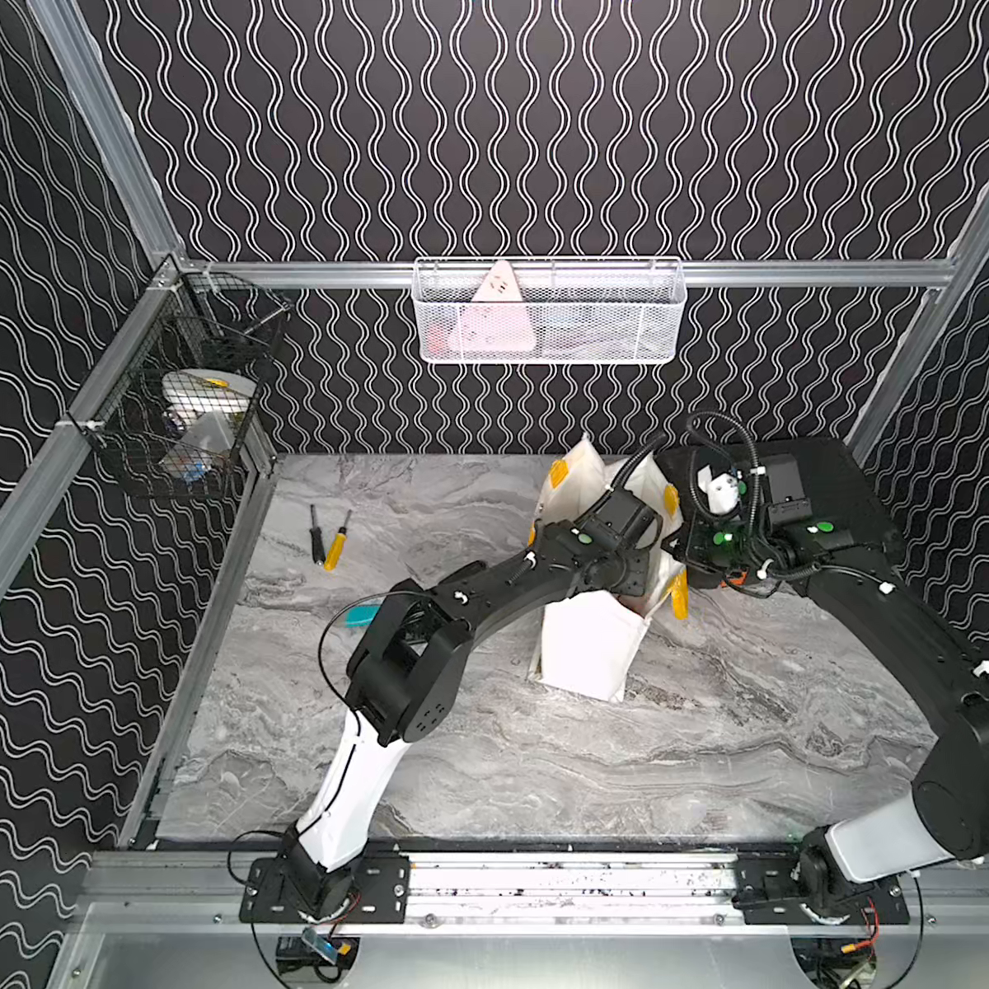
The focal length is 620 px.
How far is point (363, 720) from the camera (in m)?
0.580
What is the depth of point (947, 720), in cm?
44.3
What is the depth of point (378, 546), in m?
1.099
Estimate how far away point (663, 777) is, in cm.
85.1
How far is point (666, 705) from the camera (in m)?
0.916
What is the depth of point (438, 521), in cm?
114.2
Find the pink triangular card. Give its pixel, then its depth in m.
(494, 321), 0.881 m
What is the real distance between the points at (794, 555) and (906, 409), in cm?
68.4
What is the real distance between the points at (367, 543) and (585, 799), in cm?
56.4
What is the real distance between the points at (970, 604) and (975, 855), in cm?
59.9
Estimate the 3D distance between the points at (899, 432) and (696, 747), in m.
0.704
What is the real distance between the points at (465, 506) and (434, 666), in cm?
63.5
